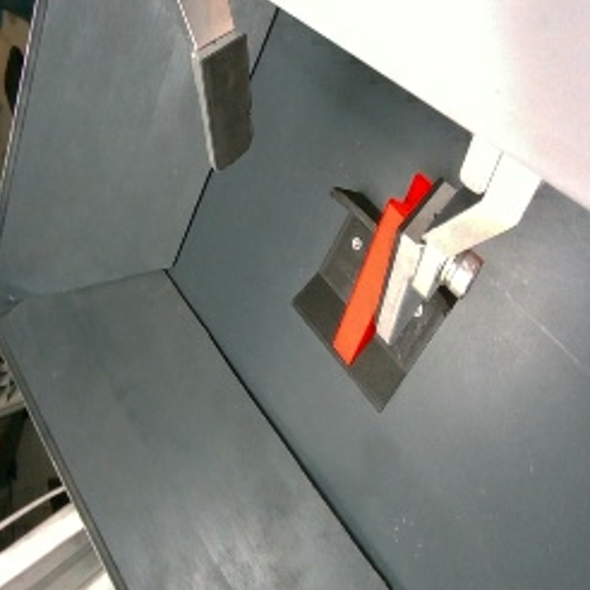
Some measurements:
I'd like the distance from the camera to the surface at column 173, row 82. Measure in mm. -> I'd estimate 411 mm.
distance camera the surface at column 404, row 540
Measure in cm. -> 39.0 cm or so.
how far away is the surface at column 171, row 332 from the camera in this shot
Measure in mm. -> Depth: 484 mm.
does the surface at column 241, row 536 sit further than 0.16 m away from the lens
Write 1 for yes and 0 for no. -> 1
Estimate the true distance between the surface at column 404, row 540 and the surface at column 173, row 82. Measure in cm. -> Roughly 44.6 cm in a straight line.
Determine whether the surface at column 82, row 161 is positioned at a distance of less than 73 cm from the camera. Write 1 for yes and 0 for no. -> 1
